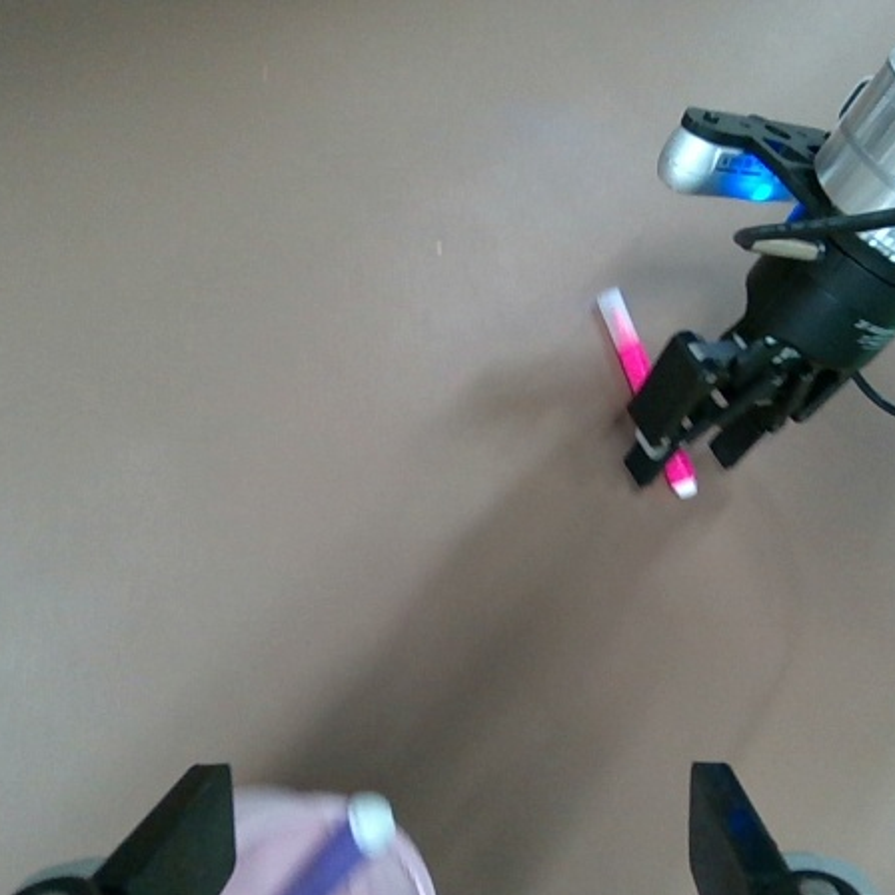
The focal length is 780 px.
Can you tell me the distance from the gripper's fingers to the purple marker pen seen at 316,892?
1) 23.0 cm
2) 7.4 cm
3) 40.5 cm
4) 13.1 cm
4
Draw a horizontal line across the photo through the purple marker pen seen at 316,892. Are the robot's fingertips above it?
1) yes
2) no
1
